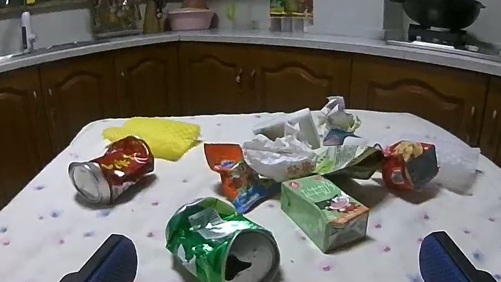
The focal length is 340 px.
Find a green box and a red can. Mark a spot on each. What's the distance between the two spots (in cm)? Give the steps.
Green box: at (324, 213), depth ≈ 29.8 cm
Red can: at (113, 168), depth ≈ 34.3 cm
Gap in the image plane ≈ 22.2 cm
Depth gap = 34.3 − 29.8 = 4.5 cm
Distance = √(gap in the image plane² + depth gap²) = √(22.2² + 4.5²) = 22.7 cm
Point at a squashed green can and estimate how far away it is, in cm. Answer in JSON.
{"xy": [223, 252], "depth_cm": 21.8}
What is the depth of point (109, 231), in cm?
29.4
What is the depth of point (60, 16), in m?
1.465
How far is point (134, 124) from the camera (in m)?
0.524
